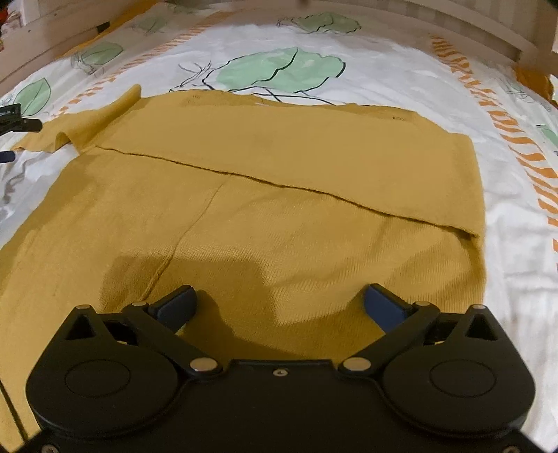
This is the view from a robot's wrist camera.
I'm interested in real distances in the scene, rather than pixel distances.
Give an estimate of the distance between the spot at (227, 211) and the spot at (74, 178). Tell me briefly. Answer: ~0.193 m
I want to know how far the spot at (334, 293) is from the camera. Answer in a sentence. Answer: It's about 0.129 m away.
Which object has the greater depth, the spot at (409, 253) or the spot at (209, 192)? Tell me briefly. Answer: The spot at (209, 192), by depth.
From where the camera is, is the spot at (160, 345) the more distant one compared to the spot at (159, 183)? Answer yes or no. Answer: No
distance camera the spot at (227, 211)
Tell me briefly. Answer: Maybe 0.175 m.
